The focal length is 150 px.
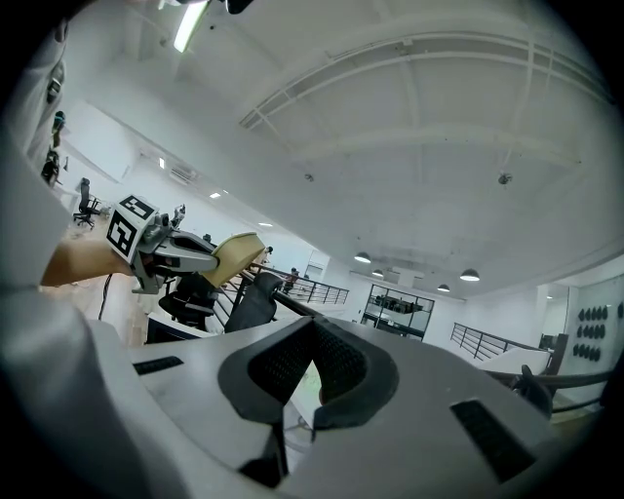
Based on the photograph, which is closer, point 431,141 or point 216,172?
point 431,141

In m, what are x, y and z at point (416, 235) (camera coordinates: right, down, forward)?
(3.379, -0.315, 4.211)

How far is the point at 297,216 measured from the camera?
4.31 m

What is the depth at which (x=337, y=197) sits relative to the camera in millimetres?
4275

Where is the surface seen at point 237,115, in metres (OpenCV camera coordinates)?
(-1.471, -2.534, 2.137)

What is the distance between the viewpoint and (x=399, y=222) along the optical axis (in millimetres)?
4091

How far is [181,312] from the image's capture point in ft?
3.69

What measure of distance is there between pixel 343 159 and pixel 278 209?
2059 mm

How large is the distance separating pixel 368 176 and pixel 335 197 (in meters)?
1.33

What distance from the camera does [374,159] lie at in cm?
256.6

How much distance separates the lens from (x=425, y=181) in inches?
97.40

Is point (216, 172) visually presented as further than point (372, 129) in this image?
Yes

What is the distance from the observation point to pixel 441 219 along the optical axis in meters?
3.14

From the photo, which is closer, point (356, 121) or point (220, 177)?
point (356, 121)

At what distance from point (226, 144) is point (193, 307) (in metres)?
3.12

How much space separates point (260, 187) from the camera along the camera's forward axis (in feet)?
10.90

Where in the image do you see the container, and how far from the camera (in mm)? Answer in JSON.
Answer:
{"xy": [234, 256], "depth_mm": 241}

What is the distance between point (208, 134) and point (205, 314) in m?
3.27
